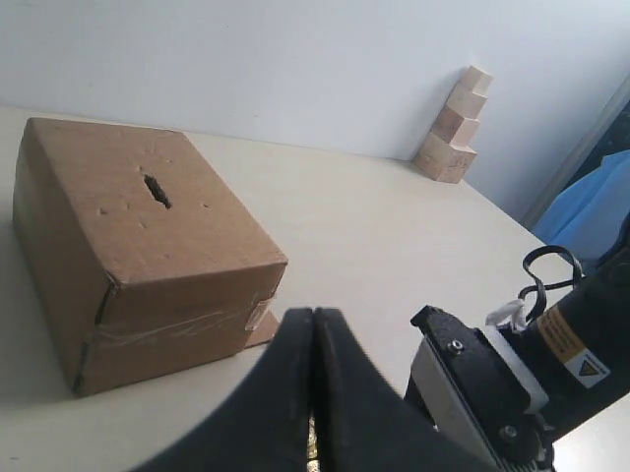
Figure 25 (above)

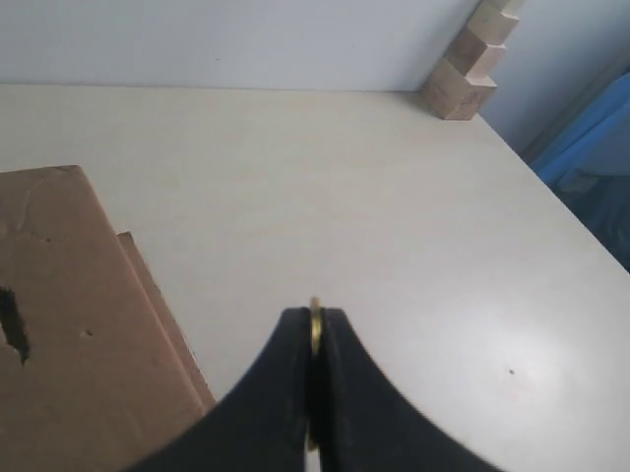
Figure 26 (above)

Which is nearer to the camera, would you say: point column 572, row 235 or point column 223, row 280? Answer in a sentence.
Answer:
Of point column 223, row 280 and point column 572, row 235, the one nearer the lens is point column 223, row 280.
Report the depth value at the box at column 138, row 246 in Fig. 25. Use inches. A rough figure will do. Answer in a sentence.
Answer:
The picture puts the box at column 138, row 246 in Fig. 25 at a depth of 12 inches.
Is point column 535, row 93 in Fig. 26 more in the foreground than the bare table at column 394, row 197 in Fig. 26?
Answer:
No
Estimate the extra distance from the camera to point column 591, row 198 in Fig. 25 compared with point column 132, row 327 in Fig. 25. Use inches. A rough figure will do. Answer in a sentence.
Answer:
The depth gap between point column 132, row 327 in Fig. 25 and the farther point column 591, row 198 in Fig. 25 is 62 inches.
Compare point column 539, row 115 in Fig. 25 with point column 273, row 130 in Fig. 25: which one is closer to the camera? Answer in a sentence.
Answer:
The nearer to the camera, of point column 539, row 115 in Fig. 25 and point column 273, row 130 in Fig. 25, is point column 273, row 130 in Fig. 25.
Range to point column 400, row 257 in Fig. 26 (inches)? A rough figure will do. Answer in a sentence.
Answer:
The range from the camera to point column 400, row 257 in Fig. 26 is 23 inches.
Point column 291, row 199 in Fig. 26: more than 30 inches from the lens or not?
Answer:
No
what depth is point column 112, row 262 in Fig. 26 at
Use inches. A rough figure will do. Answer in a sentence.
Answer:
From the lens, point column 112, row 262 in Fig. 26 is about 12 inches away.
